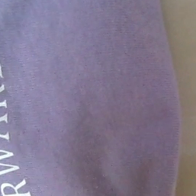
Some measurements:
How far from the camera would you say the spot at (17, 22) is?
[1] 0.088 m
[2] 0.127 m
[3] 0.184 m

2

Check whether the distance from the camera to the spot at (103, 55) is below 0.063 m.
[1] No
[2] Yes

1

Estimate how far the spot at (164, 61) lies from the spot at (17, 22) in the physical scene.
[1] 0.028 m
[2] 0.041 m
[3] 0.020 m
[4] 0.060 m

4

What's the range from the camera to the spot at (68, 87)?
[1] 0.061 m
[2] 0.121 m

2

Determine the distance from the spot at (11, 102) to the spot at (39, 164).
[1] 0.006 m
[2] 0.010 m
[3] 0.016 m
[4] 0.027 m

4

